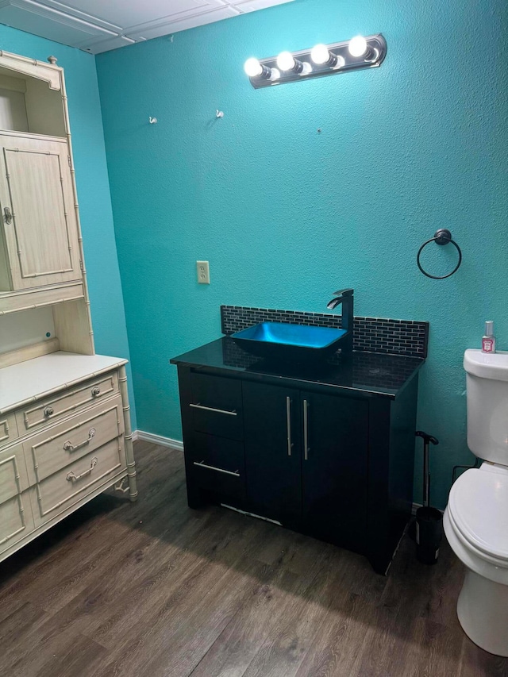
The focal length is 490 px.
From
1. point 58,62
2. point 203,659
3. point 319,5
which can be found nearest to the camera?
point 203,659

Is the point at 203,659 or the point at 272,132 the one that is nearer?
the point at 203,659

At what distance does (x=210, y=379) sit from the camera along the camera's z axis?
6.95ft

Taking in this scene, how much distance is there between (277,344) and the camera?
1951 millimetres

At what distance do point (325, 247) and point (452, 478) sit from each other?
115 cm

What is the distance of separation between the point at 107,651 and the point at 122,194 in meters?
2.15

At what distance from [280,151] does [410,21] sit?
69 cm

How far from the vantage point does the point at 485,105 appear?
1.78 metres

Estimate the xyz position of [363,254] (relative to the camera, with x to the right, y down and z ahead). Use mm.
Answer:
(472, -364, 2125)

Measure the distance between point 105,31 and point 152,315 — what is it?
54.9 inches

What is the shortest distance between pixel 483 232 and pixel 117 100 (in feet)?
6.38

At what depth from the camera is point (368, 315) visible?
7.12 feet

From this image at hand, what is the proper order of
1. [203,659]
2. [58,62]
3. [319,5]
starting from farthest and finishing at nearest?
1. [58,62]
2. [319,5]
3. [203,659]

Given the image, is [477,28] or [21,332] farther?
[21,332]

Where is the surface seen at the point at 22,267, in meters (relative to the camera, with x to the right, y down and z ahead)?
(-0.95, -0.29, 2.01)

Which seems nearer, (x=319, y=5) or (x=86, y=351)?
(x=319, y=5)

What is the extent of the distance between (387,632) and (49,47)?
284 cm

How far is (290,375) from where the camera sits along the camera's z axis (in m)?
1.91

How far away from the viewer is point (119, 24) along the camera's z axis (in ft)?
7.19

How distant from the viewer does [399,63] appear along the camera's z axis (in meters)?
1.89

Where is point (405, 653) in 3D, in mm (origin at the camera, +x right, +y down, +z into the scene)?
(482, 1004, 1565)

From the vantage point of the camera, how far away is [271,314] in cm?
242

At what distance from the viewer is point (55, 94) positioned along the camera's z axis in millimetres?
2107
